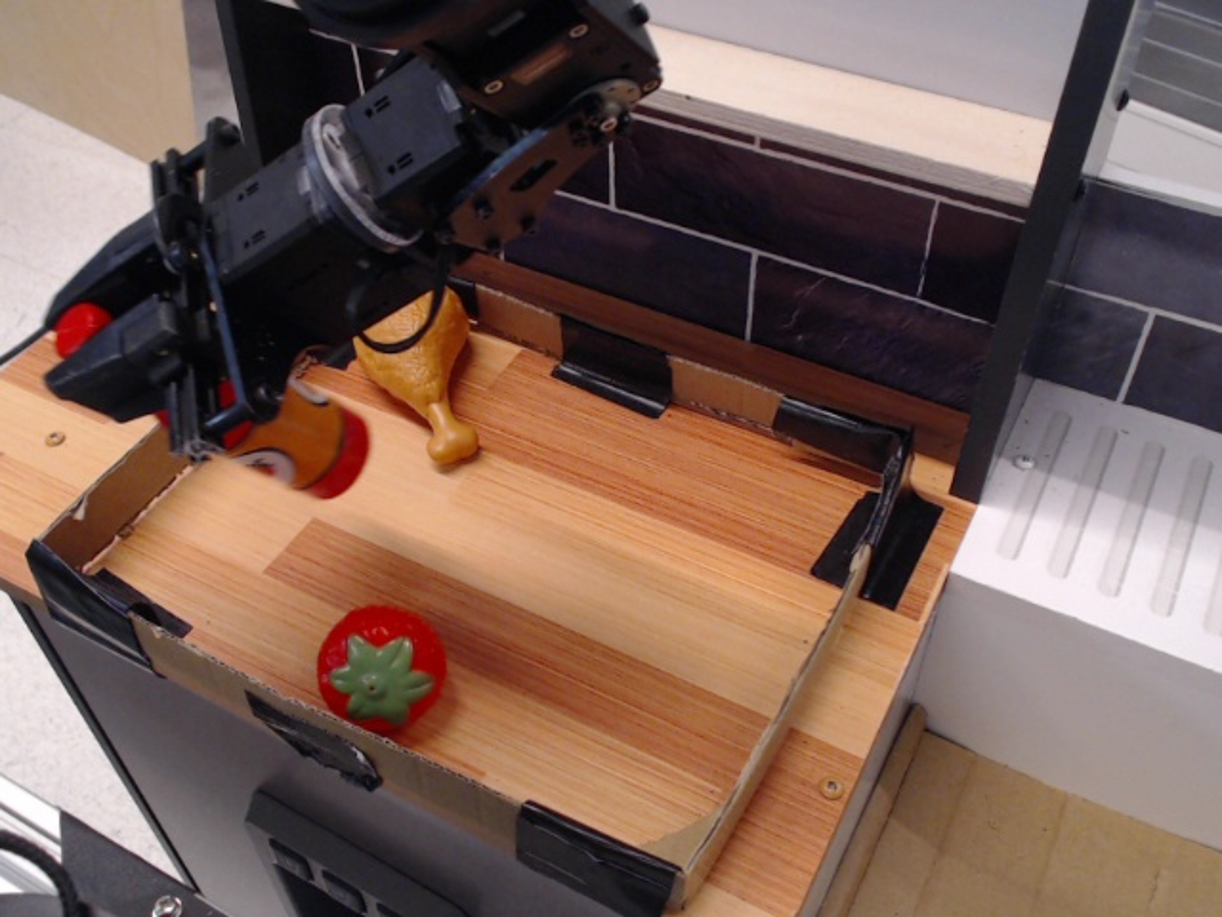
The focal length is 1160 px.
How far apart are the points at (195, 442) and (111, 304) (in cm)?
6.6
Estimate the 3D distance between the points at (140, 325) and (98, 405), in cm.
4.0
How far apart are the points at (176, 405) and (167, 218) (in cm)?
5.5
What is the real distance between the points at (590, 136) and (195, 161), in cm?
13.1
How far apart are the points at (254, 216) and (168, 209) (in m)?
0.04
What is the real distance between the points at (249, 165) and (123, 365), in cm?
7.3
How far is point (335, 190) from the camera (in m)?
0.28
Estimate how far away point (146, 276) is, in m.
0.33
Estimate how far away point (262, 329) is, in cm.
30.8
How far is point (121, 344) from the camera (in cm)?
30.7
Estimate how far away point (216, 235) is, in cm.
30.6
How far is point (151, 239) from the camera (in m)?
0.32
